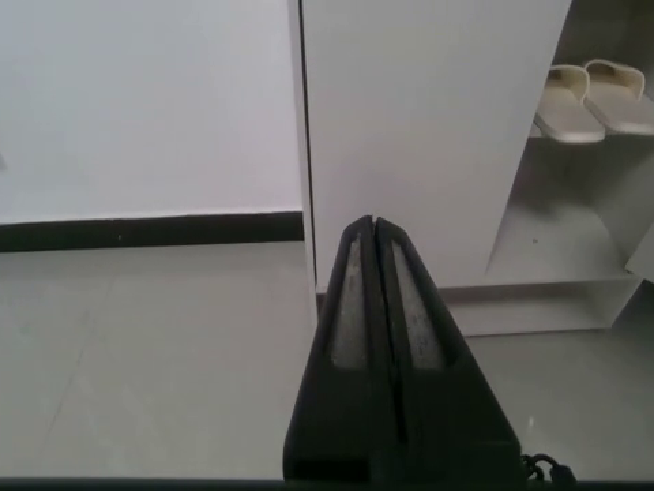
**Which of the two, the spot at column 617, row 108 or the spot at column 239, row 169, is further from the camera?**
For the spot at column 617, row 108 versus the spot at column 239, row 169, the deeper object is the spot at column 239, row 169.

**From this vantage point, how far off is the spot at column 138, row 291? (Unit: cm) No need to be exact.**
The camera sees the spot at column 138, row 291 at a depth of 95 cm.

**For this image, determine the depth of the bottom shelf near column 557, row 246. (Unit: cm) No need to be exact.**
The camera is separated from the bottom shelf near column 557, row 246 by 80 cm.

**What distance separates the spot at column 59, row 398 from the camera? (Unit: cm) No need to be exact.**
Seen from the camera, the spot at column 59, row 398 lies at a depth of 78 cm.

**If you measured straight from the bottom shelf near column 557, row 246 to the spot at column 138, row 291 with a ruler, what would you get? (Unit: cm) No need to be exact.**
A string stretched from the bottom shelf near column 557, row 246 to the spot at column 138, row 291 would measure 84 cm.

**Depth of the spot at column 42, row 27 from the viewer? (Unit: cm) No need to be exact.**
The range from the camera to the spot at column 42, row 27 is 74 cm.

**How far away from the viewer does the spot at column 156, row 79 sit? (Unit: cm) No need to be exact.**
The spot at column 156, row 79 has a depth from the camera of 80 cm.

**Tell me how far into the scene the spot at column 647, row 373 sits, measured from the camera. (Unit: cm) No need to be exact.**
Seen from the camera, the spot at column 647, row 373 lies at a depth of 79 cm.

